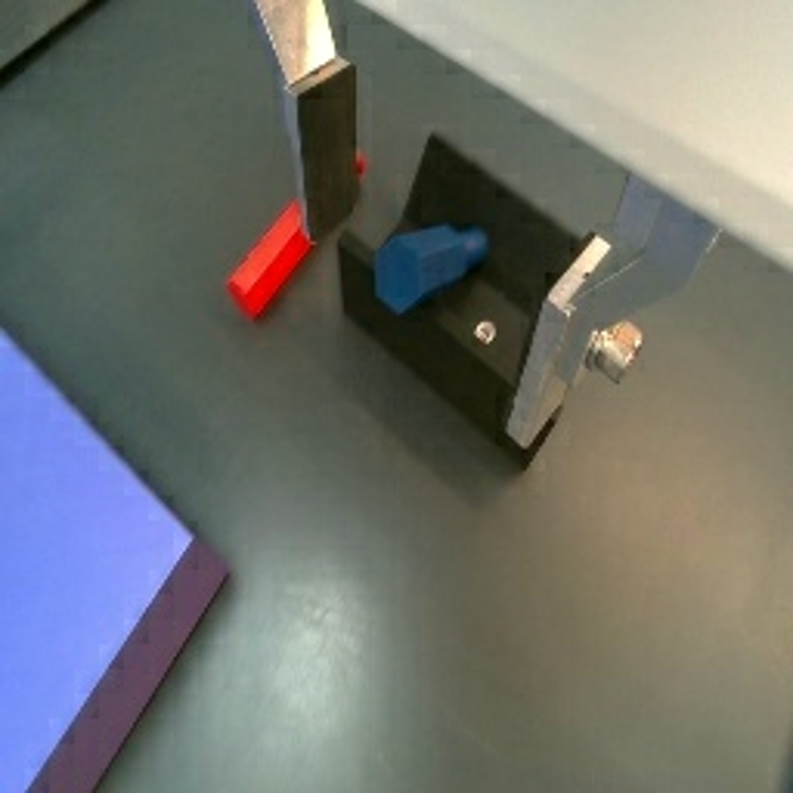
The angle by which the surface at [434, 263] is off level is 69 deg.
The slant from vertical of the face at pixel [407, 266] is 38 deg.
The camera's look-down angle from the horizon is 64 deg.
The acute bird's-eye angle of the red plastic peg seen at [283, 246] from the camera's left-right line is 53 deg.
